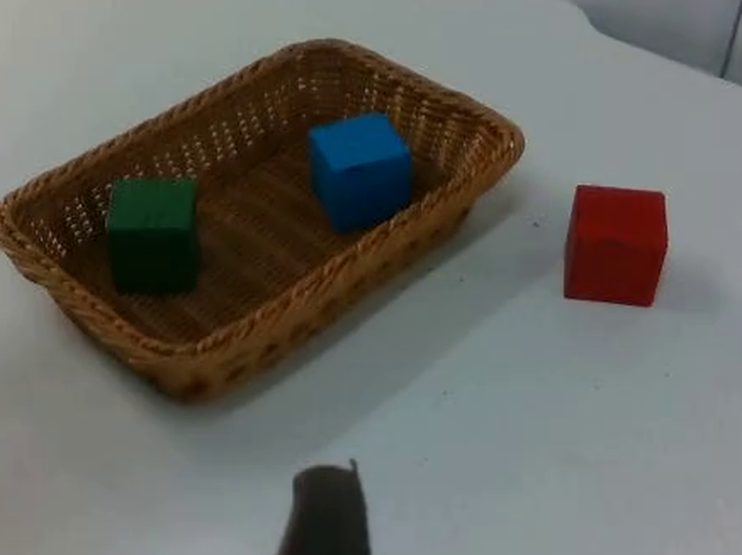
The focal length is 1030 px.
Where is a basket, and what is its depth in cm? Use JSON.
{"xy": [279, 277], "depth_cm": 63.0}
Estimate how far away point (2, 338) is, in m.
0.62
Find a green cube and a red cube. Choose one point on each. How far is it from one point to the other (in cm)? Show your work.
Green cube: at (151, 211), depth ≈ 59.9 cm
Red cube: at (615, 252), depth ≈ 58.5 cm
Difference across the image ≈ 26.3 cm
Depth difference = 59.9 − 58.5 = 1.4 cm
Straight-line distance = √(difference across the image² + depth difference²) = √(26.3² + 1.4²) = 26.3 cm
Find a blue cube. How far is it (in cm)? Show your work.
Pixel: (362, 167)
Edges: (313, 184), (411, 160)
Apparent size = √((411 − 313)² + (184 − 160)²) = 101 px
Actual size ≈ 6.4 cm
Depth = focal length × actual size ÷ apparent size = 1030 × 6.4 ÷ 101 = 65.3 cm
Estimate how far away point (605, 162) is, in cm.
71.5
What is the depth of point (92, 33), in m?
0.89
